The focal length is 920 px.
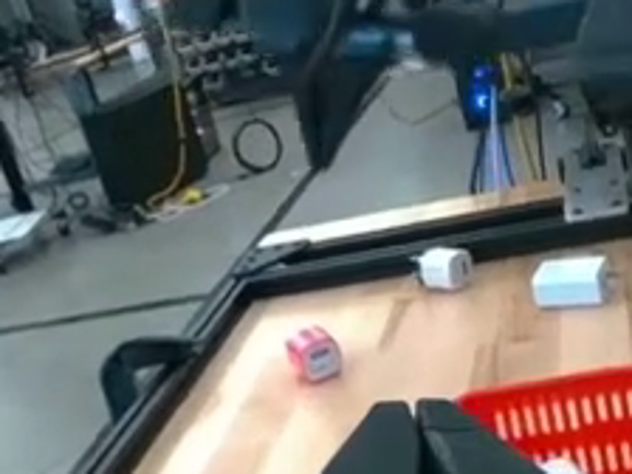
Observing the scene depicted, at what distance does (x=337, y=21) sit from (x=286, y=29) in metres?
0.029

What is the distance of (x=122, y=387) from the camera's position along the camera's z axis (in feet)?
2.273

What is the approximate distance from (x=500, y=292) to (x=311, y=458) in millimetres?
223

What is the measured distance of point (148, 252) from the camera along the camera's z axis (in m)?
3.890

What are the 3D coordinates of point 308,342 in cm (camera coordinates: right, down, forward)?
(-0.5, 7.4, 63.8)

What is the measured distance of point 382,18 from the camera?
0.494 m

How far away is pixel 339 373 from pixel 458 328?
92mm

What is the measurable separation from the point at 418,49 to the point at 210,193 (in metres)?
3.984

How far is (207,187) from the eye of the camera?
4562 millimetres

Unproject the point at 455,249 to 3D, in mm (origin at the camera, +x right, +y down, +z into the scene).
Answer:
(116, 11, 756)

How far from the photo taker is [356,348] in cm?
67.0

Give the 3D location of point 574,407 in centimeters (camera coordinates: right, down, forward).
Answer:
(12.6, 8.3, 44.0)

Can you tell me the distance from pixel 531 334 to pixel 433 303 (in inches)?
4.10

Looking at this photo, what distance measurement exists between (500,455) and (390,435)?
0.012 meters

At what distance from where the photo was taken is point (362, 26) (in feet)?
1.621

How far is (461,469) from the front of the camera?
8.4cm

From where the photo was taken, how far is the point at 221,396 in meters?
0.657

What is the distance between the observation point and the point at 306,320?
0.740 metres
